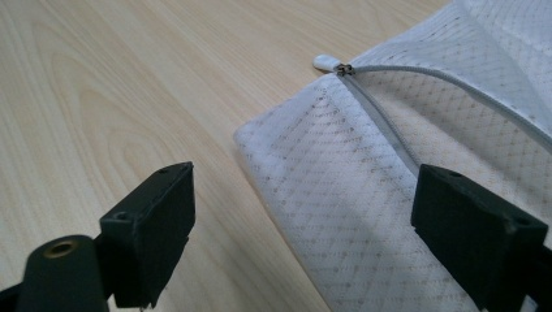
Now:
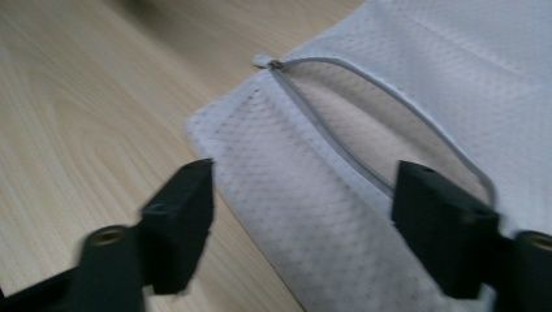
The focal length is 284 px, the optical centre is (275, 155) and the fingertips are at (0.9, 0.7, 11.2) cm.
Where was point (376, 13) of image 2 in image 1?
[460, 18]
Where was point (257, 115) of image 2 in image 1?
[321, 128]
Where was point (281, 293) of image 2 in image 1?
out of view
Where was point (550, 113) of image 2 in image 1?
out of view
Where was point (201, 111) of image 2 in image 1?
[255, 119]
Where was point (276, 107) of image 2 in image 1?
[347, 121]
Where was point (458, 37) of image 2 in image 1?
out of view
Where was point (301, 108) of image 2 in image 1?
[378, 125]
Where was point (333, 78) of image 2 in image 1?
[411, 92]
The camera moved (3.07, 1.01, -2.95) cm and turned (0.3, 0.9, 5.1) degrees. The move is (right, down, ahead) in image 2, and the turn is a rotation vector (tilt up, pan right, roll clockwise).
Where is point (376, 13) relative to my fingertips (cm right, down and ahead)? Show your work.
In image 1: (460, 18)
Lens distortion: small
With the camera's turn undone = (460, 18) rotated by (-0.3, -0.9, -5.1) degrees = (441, 6)
Shift in x = 441 - 376 = 65 px
Pixels from centre = 441 - 275 = 166 px
Depth = (focal length * move right - pixels from centre * move ahead) / shift = (284 * 3.07 - 166 * (-2.95)) / 65 = (871.88 - (-489.7)) / 65 = 1361.58 / 65 = 20.9 cm
Right of the camera ≈ 7.5 cm
Down from the camera ≈ -10.6 cm
From the fingertips = (right, down, depth) - fingertips = (7.5, -10.6, 20.9) - (0.9, 0.7, 11.2) = (6.6, -11.3, 9.7) cm
Would the fingertips close on that exact spot? no
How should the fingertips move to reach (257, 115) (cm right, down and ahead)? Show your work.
In image 1: (321, 128)
Lens distortion: small
With the camera's turn undone = (321, 128) rotated by (-0.3, -0.9, -5.1) degrees = (314, 126)
Shift in x = 314 - 257 = 57 px
Pixels from centre = 314 - 275 = 39 px
Depth = (focal length * move right - pixels from centre * move ahead) / shift = (284 * 3.07 - 39 * (-2.95)) / 57 = (871.88 - (-115.05)) / 57 = 986.93 / 57 = 17.3 cm
Right of the camera = (x - centre x) * depth / focal length = (257 - 275) * 17.3 / 284 = -1.1 cm
Down from the camera = (y - centre y) * depth / focal length = (115 - 155) * 17.3 / 284 = -2.4 cm
From the fingertips = (right, down, depth) - fingertips = (-1.1, -2.4, 17.3) - (0.9, 0.7, 11.2) = (-2.0, -3.1, 6.1) cm
Would the fingertips close on that exact spot? no
